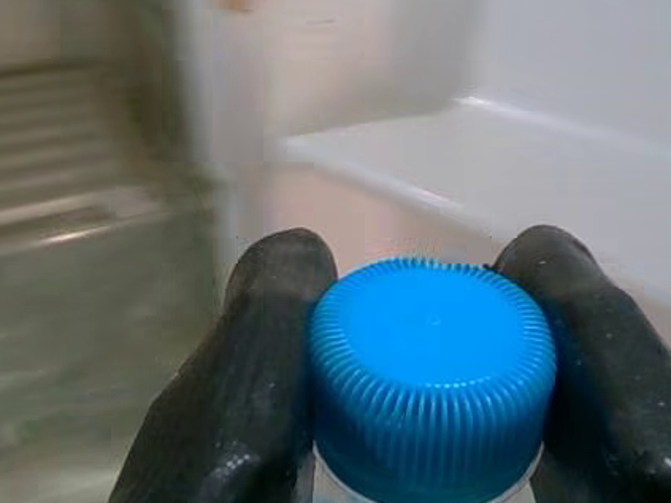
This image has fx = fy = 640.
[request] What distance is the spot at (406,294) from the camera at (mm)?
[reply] 80
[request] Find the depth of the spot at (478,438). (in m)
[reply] 0.067
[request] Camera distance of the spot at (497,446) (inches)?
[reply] 2.7
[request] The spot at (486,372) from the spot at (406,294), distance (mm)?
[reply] 15
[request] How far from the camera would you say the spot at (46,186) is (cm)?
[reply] 41.9
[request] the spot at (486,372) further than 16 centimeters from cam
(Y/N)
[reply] N
